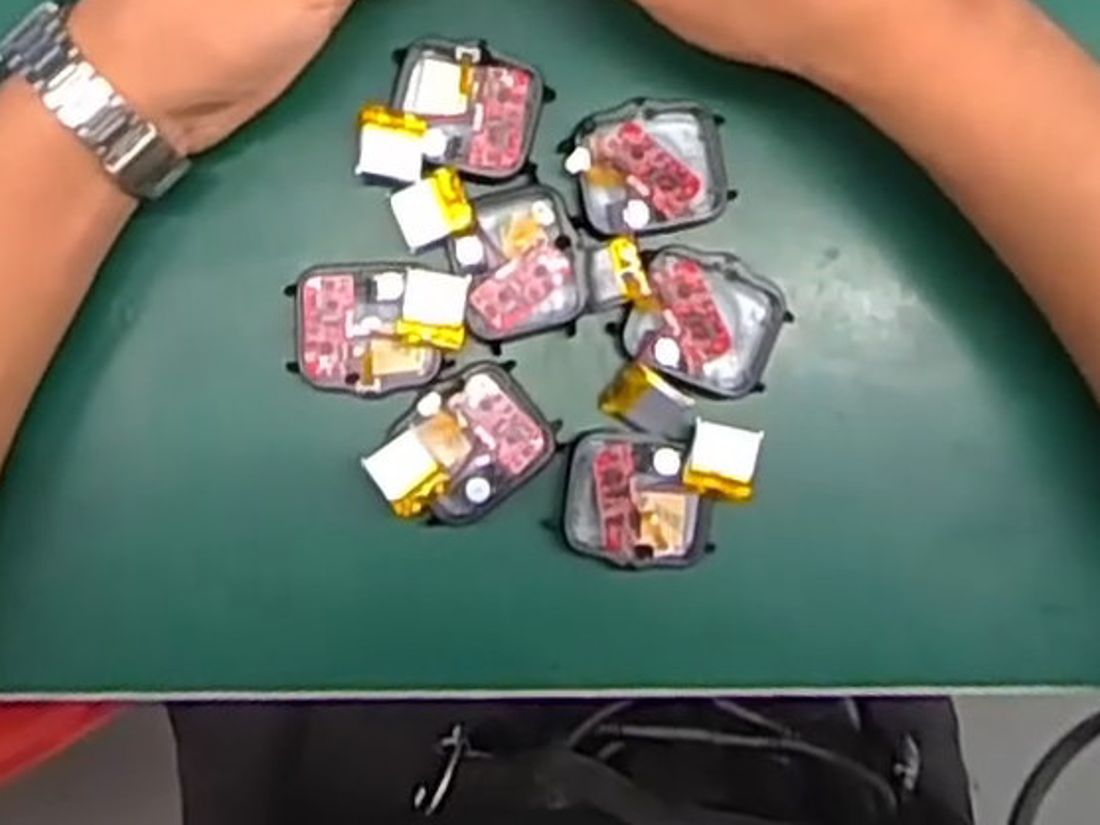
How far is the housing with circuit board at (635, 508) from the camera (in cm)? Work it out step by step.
Edge pixels: (561, 503), (711, 503)
Actual span ≈ 4.4 cm
Span in pixels = 711 − 561 = 150 px
Focal length ≈ 1290 px
Distance = focal length × actual span ÷ span in pixels = 1290 × 4.4 ÷ 150 = 37.8 cm
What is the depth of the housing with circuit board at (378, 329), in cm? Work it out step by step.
Edge pixels: (287, 294), (468, 294)
Actual span ≈ 5.4 cm
Span in pixels = 468 − 287 = 181 px
Distance = focal length × actual span ÷ span in pixels = 1290 × 5.4 ÷ 181 = 38.5 cm
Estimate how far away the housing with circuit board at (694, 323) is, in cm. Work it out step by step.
Edge pixels: (647, 256), (792, 319)
Actual span ≈ 4.7 cm
Span in pixels = √((792 − 647)² + (319 − 256)²) = 158 px
Distance = focal length × actual span ÷ span in pixels = 1290 × 4.7 ÷ 158 = 38.4 cm
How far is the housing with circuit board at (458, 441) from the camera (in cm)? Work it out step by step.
Edge pixels: (388, 506), (530, 397)
Actual span ≈ 5.2 cm
Span in pixels = √((530 − 388)² + (506 − 397)²) = 179 px
Distance = focal length × actual span ÷ span in pixels = 1290 × 5.2 ÷ 179 = 37.5 cm
